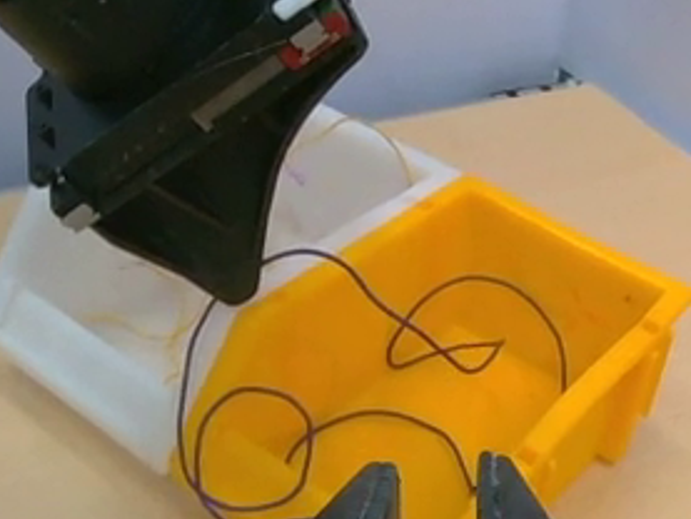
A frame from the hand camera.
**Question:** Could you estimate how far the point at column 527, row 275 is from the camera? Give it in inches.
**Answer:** Estimated at 16.8 inches.

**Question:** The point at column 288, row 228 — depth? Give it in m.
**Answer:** 0.531 meters, roughly.

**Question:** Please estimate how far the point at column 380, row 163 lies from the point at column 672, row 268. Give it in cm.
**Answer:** They're about 18.0 centimeters apart.

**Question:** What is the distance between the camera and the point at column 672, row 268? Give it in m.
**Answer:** It's roughly 0.524 meters from the lens.

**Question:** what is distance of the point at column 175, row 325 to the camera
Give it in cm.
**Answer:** Approximately 46.7 centimeters.

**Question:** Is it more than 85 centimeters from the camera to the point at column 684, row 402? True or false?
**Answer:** false

